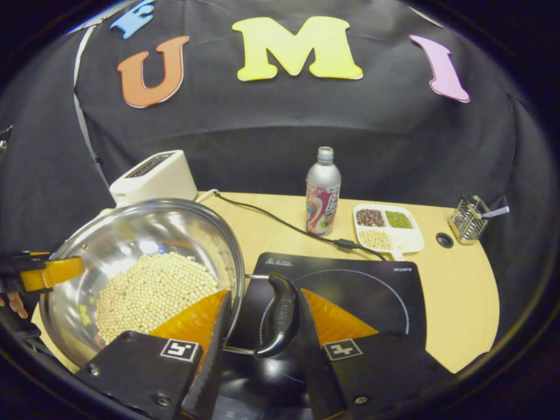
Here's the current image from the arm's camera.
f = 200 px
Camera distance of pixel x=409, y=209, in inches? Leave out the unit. 18
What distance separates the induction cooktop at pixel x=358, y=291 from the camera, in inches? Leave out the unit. 10
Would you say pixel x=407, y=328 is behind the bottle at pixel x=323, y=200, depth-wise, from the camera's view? No
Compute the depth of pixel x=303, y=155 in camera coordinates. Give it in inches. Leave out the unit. 23
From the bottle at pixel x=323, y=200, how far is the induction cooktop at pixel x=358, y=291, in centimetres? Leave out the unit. 19
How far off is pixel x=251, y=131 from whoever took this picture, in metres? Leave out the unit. 0.56
